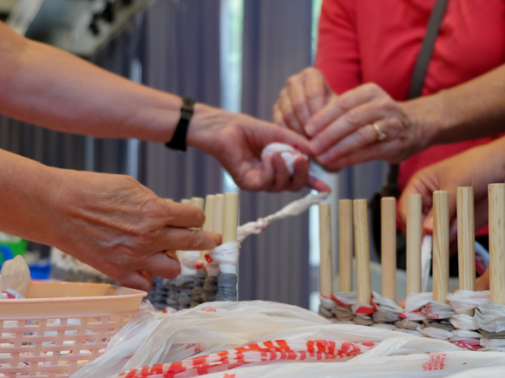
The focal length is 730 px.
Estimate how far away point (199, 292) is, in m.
0.573
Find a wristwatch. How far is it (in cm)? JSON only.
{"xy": [182, 126], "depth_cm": 75.7}
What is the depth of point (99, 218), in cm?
48.3
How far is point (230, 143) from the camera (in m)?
0.757
